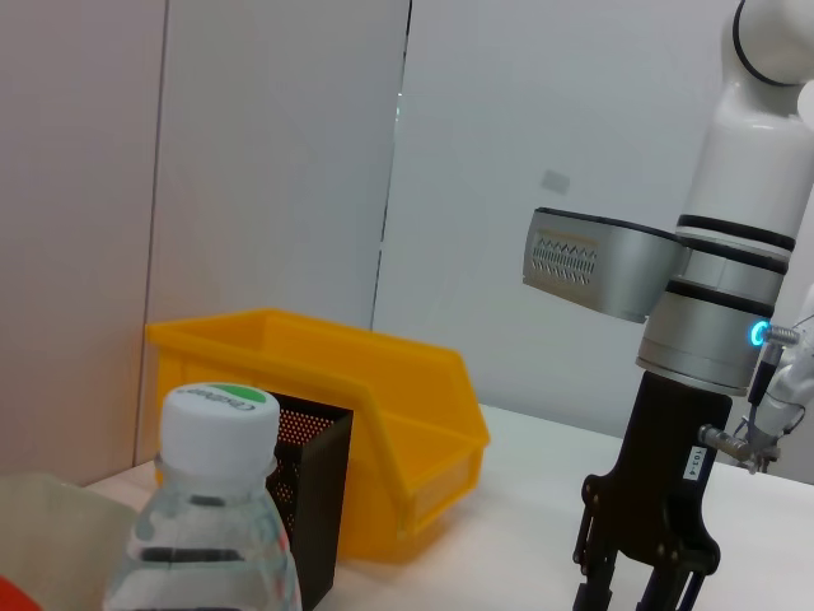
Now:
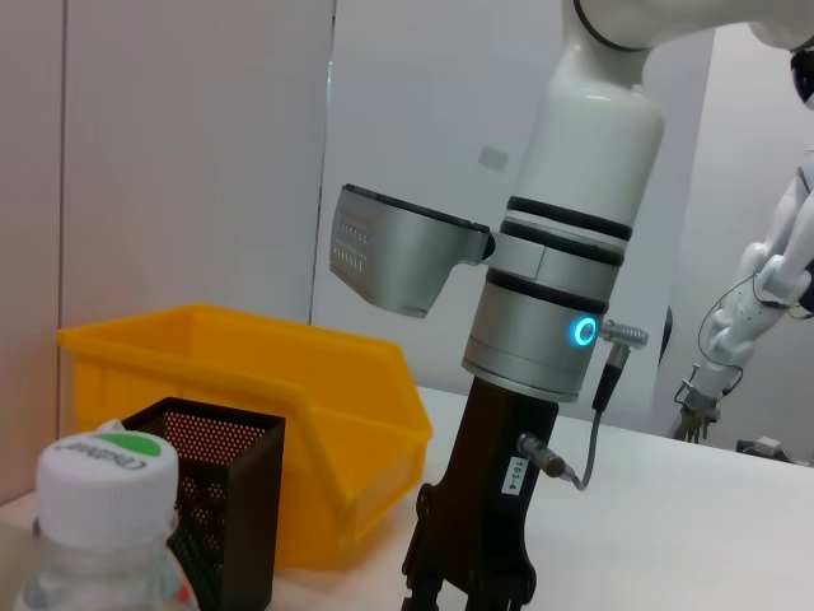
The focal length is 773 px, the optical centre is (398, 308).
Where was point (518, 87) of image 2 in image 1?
[582, 113]
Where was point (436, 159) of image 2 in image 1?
[499, 181]
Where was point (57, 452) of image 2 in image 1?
[180, 394]
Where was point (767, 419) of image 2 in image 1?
out of view
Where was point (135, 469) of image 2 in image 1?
[246, 410]
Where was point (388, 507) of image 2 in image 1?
[445, 506]
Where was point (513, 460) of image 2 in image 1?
moved
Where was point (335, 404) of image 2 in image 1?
[395, 408]
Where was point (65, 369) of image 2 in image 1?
[147, 363]
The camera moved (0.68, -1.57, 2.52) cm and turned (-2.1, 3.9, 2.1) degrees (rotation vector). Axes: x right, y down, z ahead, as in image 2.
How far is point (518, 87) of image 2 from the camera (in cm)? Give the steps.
In image 1: (582, 113)
Lens distortion: small
Corrected for the turn = (582, 113) rotated by (2.1, -3.9, -2.1) degrees = (521, 80)
Shift in y = 80 - 87 = -7 px, too small to triangulate
Depth by eye ~ 82.9 cm
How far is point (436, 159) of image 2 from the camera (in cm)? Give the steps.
In image 1: (499, 181)
Lens distortion: small
Corrected for the turn = (499, 181) rotated by (2.1, -3.9, -2.1) degrees = (441, 150)
Shift in y = 150 - 159 = -9 px, too small to triangulate
Depth by eye ~ 86.8 cm
